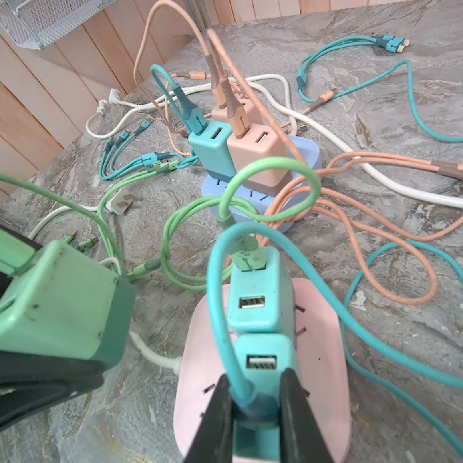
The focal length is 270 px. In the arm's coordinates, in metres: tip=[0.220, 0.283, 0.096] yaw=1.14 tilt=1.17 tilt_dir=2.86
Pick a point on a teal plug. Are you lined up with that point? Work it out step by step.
Teal plug: at (259, 356)
Where the gripper would land, going straight down: (245, 386)
Gap right in the image ≈ 0.002 m
Gap up in the image ≈ 0.012 m
Image right, in the arm's axes = (cos(yaw), sin(yaw)) = (cos(1.14), sin(1.14)) = (0.418, 0.909)
Image up, in the arm's axes = (-sin(yaw), cos(yaw)) = (-0.909, 0.418)
Move = gap right × image right + gap up × image up = 0.002 × (0.418, 0.909) + 0.012 × (-0.909, 0.418) = (-0.010, 0.007) m
Target = tip + move = (0.220, 0.283) + (-0.010, 0.007) = (0.210, 0.290) m
Length of the move = √((-0.010)² + 0.007²) = 0.012 m
Lined up (within 0.02 m)? 0.012 < 0.02, so yes
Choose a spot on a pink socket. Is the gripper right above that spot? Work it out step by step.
Pink socket: at (324, 373)
Where the gripper would land, going straight down: (245, 386)
Gap right in the image ≈ 0.024 m
Gap up in the image ≈ 0.013 m
Image right, in the arm's axes = (cos(yaw), sin(yaw)) = (cos(1.14), sin(1.14)) = (0.418, 0.909)
Image up, in the arm's axes = (-sin(yaw), cos(yaw)) = (-0.909, 0.418)
Move = gap right × image right + gap up × image up = 0.024 × (0.418, 0.909) + 0.013 × (-0.909, 0.418) = (-0.002, 0.027) m
Target = tip + move = (0.220, 0.283) + (-0.002, 0.027) = (0.218, 0.310) m
Length of the move = √((-0.002)² + 0.027²) = 0.027 m
Lined up (within 0.02 m)? 0.027 ≥ 0.02, so no
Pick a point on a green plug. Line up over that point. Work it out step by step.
Green plug: at (51, 299)
Where the gripper would land, going straight down: (245, 386)
Gap right in the image ≈ -0.066 m
Gap up in the image ≈ 0.026 m
Image right, in the arm's axes = (cos(yaw), sin(yaw)) = (cos(1.14), sin(1.14)) = (0.418, 0.909)
Image up, in the arm's axes = (-sin(yaw), cos(yaw)) = (-0.909, 0.418)
Move = gap right × image right + gap up × image up = -0.066 × (0.418, 0.909) + 0.026 × (-0.909, 0.418) = (-0.051, -0.049) m
Target = tip + move = (0.220, 0.283) + (-0.051, -0.049) = (0.169, 0.234) m
Length of the move = √((-0.051)² + (-0.049)²) = 0.071 m
Lined up to begin with (within 0.02 m)? 0.071 ≥ 0.02, so no
